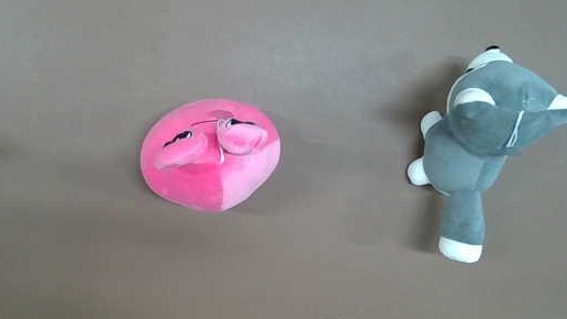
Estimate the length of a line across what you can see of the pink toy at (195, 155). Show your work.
Actual size ~ 18.1 cm
Opposite edges: (141, 155), (279, 155)
Size in the image = 279 - 141 = 138 px
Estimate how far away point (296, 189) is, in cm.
66.1
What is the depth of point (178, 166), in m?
0.482
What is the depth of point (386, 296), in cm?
68.2
